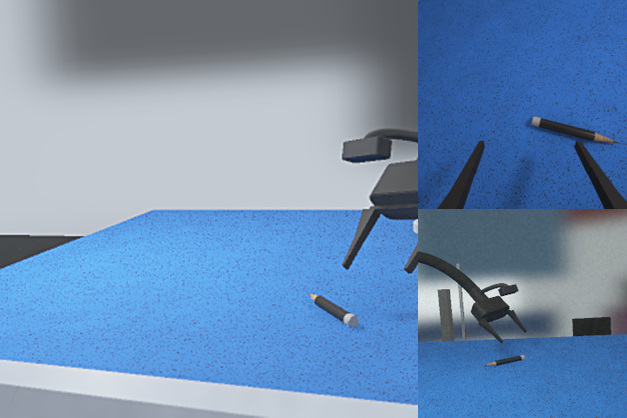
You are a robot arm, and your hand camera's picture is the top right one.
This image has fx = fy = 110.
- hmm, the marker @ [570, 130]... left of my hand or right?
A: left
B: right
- B
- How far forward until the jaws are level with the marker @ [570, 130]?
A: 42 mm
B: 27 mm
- A
